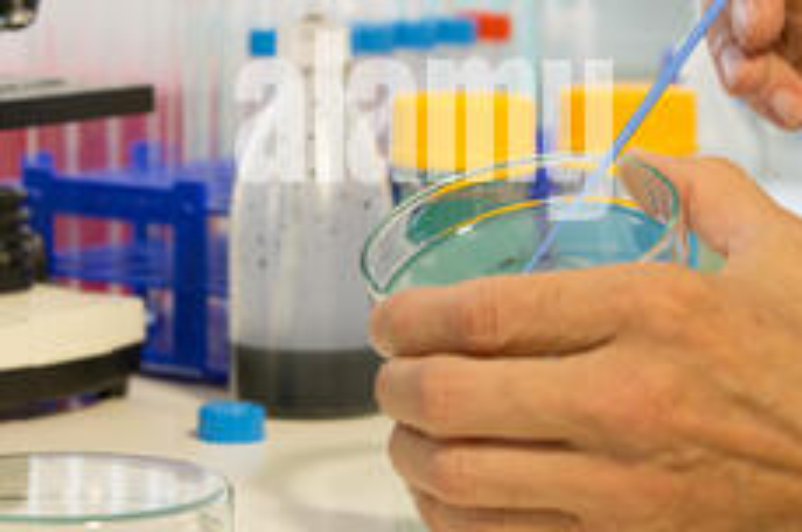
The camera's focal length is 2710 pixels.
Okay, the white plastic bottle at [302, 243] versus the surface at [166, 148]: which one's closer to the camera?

the white plastic bottle at [302, 243]

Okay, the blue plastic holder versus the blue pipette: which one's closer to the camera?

the blue pipette

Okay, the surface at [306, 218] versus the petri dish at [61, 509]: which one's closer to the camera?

the petri dish at [61, 509]

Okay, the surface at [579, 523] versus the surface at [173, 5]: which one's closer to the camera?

the surface at [579, 523]

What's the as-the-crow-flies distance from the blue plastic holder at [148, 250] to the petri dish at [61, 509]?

26.4 cm

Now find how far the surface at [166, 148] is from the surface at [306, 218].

16.7 cm

